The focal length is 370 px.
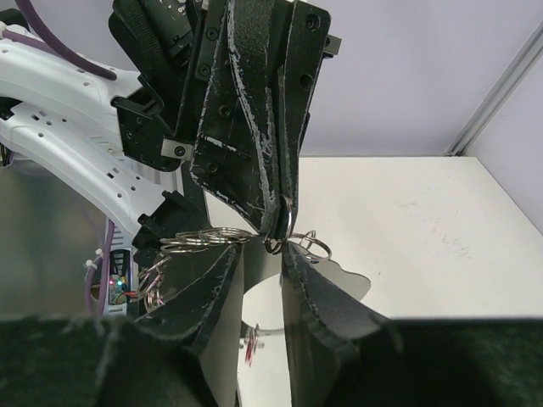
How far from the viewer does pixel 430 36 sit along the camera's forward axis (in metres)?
0.705

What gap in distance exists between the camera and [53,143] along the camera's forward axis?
1.297 ft

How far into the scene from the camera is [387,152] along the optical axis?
0.920m

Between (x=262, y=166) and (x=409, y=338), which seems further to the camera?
(x=262, y=166)

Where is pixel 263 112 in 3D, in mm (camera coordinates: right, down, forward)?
(-4, -40, 163)

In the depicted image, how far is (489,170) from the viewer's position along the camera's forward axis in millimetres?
909

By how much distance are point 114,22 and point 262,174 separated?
194mm

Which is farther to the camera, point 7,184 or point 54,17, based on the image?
point 7,184

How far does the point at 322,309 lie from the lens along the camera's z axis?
0.081 metres

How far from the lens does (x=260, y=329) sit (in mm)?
520

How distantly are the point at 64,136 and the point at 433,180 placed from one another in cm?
74.2

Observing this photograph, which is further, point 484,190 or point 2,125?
point 484,190

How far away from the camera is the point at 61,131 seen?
0.401 meters

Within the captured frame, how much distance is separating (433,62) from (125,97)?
26.13 inches

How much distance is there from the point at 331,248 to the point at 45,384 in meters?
0.631

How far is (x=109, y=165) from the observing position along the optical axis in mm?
423

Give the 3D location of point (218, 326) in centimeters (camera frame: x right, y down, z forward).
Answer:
(-1.1, 2.5, 7.4)

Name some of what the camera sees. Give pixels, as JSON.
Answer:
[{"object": "keyring", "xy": [210, 240]}]
